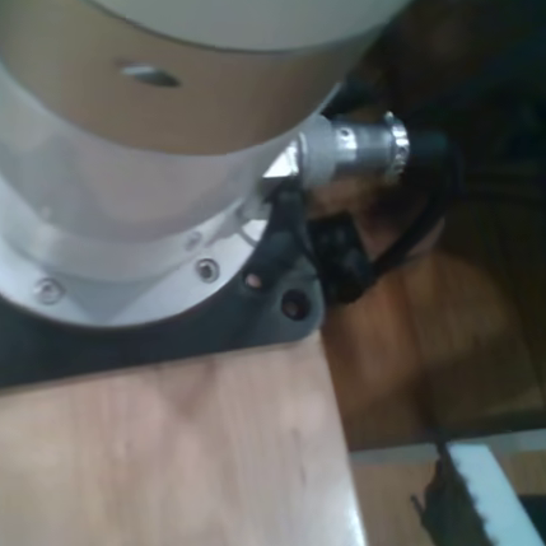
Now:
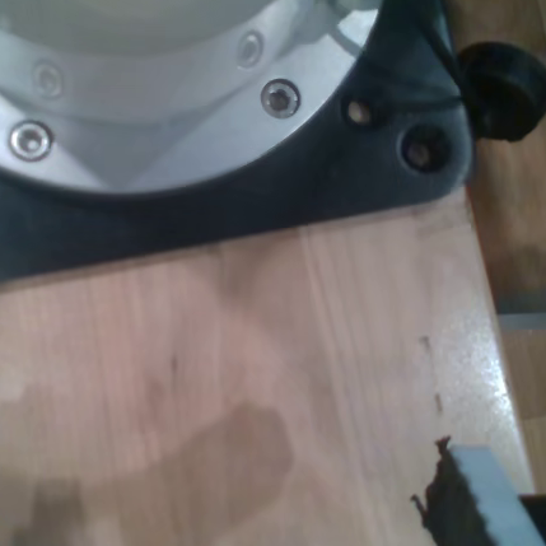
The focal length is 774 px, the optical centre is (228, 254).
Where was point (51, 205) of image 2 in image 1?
[57, 333]
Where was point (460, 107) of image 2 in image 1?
[316, 280]
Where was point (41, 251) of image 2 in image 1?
[43, 364]
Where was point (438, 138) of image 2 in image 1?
[302, 298]
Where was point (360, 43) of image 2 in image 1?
[256, 239]
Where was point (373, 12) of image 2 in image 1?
[264, 221]
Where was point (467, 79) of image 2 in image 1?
[320, 263]
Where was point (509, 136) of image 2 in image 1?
[346, 300]
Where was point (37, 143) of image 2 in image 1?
[51, 293]
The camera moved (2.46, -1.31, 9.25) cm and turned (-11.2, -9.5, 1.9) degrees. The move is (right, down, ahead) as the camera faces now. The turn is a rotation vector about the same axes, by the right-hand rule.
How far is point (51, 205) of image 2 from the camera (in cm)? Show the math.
Same point in image 1: (57, 333)
Lens distortion: small
Without the rotation = (57, 333) rotated by (11.2, 9.5, -1.9) degrees = (189, 184)
Shift in x = 189 − 51 = 138 px
Pixels from centre = 189 − 228 = -39 px
Depth = (focal length × move right − pixels from centre × move ahead) / shift = (774 × 2.46 − (-39) × 9.25) / 138 = (1904.04 − (-360.75)) / 138 = 2264.79 / 138 = 16.4 cm
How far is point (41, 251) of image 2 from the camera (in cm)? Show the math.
Same point in image 1: (43, 364)
Lens distortion: small
Without the rotation = (43, 364) rotated by (11.2, 9.5, -1.9) degrees = (177, 215)
Shift in x = 177 − 41 = 136 px
Pixels from centre = 177 − 228 = -51 px
Depth = (focal length × move right − pixels from centre × move ahead) / shift = (774 × 2.46 − (-51) × 9.25) / 136 = (1904.04 − (-471.75)) / 136 = 2375.79 / 136 = 17.5 cm
